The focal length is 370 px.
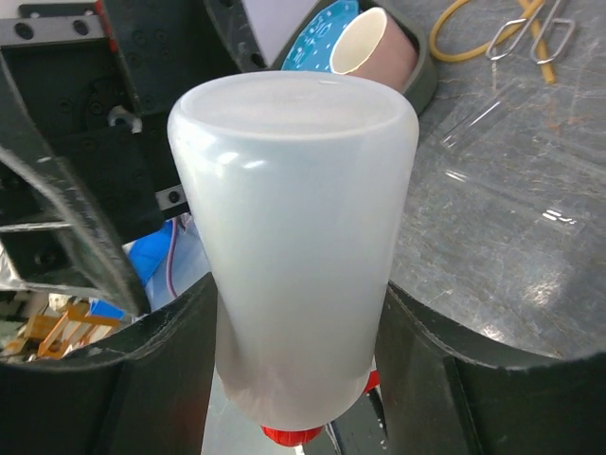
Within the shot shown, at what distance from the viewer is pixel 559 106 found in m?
0.345

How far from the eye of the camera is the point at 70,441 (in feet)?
0.166

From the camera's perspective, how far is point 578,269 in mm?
295

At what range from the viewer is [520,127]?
14.45 inches

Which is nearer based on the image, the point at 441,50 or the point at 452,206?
the point at 452,206

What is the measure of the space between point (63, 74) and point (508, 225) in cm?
35.7

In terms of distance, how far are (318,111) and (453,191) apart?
35.2 cm

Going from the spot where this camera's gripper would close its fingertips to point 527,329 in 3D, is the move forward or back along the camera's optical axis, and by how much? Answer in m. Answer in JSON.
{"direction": "forward", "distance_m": 0.158}

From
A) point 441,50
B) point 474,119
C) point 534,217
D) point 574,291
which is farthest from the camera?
point 441,50

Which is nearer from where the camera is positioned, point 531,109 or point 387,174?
point 387,174

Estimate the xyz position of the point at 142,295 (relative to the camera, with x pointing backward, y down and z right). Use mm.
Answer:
(-95, 17, -41)

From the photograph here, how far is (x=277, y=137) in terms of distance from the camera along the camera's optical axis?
0.249 feet

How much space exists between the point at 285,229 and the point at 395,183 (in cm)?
2.9

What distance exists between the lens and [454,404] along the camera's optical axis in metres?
0.062

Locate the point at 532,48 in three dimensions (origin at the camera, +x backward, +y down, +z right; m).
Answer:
(-0.379, -0.185, 0.239)

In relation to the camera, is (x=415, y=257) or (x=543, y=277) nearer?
(x=543, y=277)

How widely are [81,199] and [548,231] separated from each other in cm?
35.1

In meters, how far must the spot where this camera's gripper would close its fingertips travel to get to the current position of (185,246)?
0.784

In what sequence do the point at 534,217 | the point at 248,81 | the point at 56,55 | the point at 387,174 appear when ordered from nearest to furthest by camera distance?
the point at 387,174 → the point at 248,81 → the point at 56,55 → the point at 534,217

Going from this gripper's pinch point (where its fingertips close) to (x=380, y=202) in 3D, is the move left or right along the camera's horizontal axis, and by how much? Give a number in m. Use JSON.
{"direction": "right", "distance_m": 0.021}

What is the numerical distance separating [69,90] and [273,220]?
0.127m

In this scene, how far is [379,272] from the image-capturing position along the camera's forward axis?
106mm

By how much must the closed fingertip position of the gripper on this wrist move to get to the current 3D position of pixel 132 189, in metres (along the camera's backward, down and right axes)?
(-0.014, -0.038, -0.073)

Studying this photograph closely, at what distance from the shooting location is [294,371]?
4.47 inches

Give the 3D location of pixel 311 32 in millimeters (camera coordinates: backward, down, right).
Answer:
(-634, -337, 18)

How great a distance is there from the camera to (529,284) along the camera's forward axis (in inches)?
12.48

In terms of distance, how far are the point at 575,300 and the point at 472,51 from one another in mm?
303
